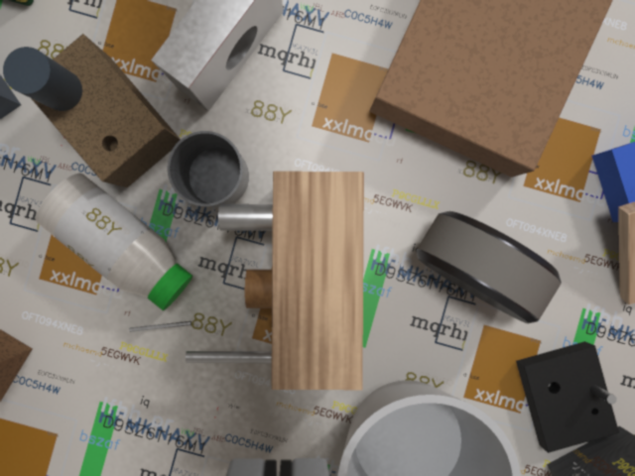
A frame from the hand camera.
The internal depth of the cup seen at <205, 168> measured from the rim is 2.0 inches.
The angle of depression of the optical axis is 89°.
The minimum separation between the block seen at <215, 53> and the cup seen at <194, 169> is 0.9 inches.
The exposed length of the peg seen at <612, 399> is 0.9 inches.
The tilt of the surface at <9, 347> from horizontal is 90°.
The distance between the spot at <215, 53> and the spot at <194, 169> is 3.6 inches.
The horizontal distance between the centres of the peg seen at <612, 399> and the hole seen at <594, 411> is 0.6 inches.
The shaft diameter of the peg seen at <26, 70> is 1.0 inches.
